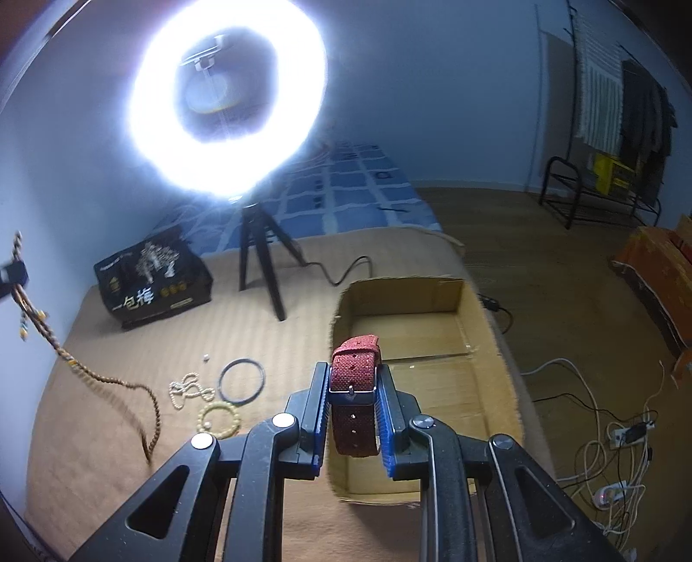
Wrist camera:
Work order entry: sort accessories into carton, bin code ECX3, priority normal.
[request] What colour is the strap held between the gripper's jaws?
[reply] Red
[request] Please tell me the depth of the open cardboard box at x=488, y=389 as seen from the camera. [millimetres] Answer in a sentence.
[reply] The photo places the open cardboard box at x=488, y=389 at a depth of 257mm.
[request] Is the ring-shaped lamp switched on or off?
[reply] Switched on
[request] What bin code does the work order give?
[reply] ECX3
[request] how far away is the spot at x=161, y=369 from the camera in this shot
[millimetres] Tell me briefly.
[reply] The spot at x=161, y=369 lies at roughly 342mm from the camera.
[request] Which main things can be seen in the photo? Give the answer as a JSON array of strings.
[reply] ["ring light", "tripod", "cardboard box", "strap with a buckle", "black bag", "bracelets", "braided cord", "cables", "clothes rack", "gripper"]
